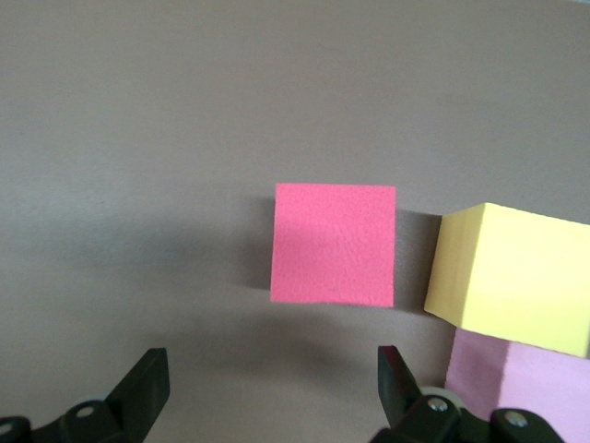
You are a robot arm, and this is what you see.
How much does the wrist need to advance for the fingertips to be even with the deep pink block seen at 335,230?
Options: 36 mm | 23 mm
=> 23 mm
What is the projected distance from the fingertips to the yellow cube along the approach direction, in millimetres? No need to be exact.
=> 12 mm
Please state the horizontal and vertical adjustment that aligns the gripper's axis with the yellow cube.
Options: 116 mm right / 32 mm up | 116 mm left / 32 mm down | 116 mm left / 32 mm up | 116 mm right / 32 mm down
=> 116 mm right / 32 mm up
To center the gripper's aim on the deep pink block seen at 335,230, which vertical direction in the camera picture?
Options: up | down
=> up
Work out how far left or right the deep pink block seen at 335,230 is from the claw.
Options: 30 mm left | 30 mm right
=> 30 mm right
